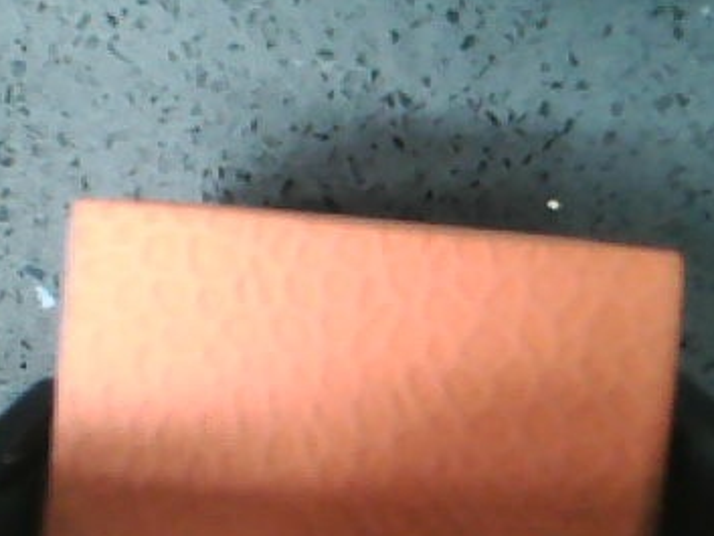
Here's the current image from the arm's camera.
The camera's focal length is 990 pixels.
Question: Work out which of the point at [579, 371] and the point at [597, 83] is closer to the camera.
Answer: point at [579, 371]

Question: Work out which of the point at [98, 176] and the point at [83, 484] is closer to the camera.
Answer: point at [83, 484]

Question: Work out which of the point at [425, 272] and the point at [13, 268] is closer to the camera.
Answer: point at [425, 272]

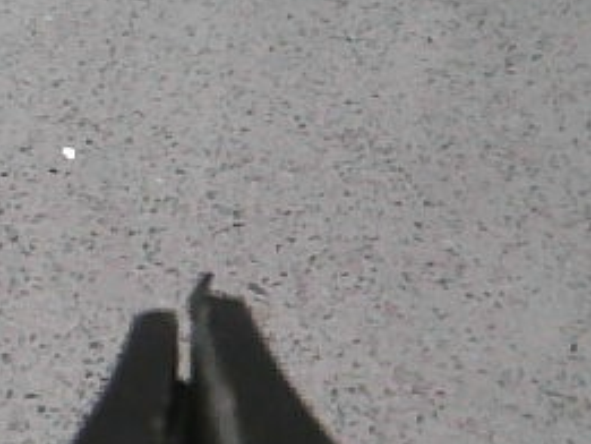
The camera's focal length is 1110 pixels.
Question: Work out which of the point at [560, 422] and the point at [306, 21] is closer to the camera.
Answer: point at [560, 422]

Question: Work out which of the point at [71, 268] and the point at [542, 73] is closer to the camera.
Answer: point at [71, 268]

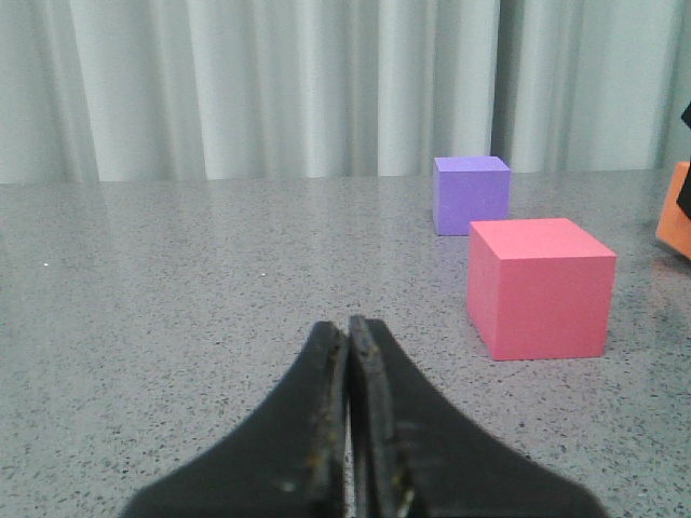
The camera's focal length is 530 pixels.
Question: Work out which of the point at [100, 245] and the point at [502, 107] is closer to the camera.
Answer: point at [100, 245]

Question: Work out which of the point at [154, 312] and the point at [579, 63] is closer to the camera.
Answer: point at [154, 312]

